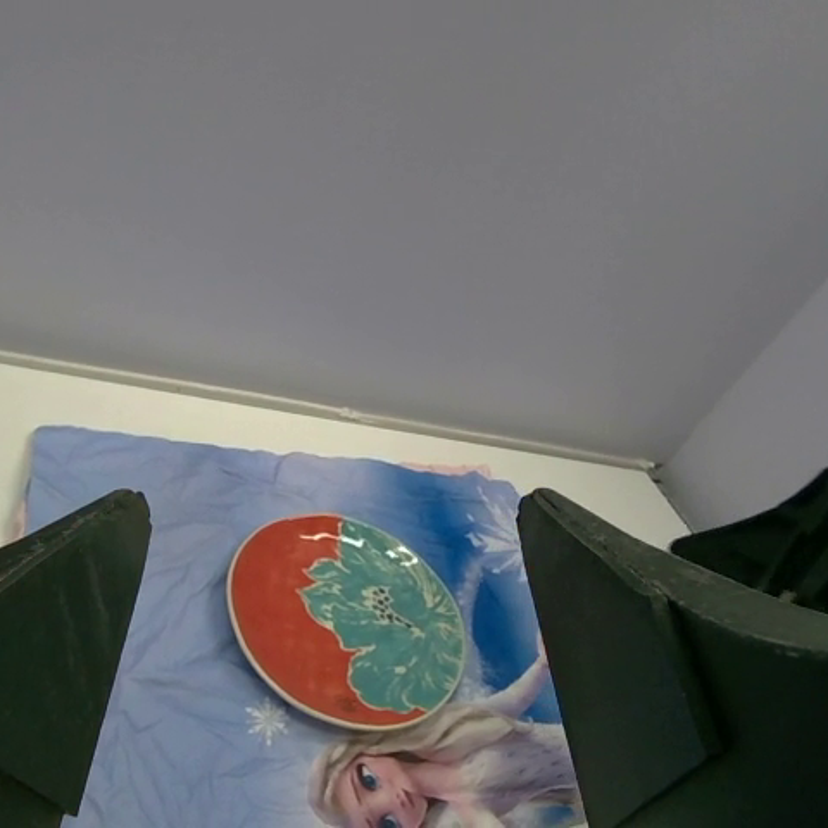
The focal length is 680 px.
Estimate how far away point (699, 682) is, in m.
0.073
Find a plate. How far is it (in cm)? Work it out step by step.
Pixel: (345, 618)
Edge pixels: (250, 537), (440, 708)
Span in pixels = √((440 - 250)² + (708 - 537)²) = 256 px
Physical span ≈ 21.3 cm
Distance from the camera = focal length × physical span / span in pixels = 680 × 21.3 / 256 = 56.6 cm
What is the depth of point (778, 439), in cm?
91.4
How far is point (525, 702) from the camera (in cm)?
58.7
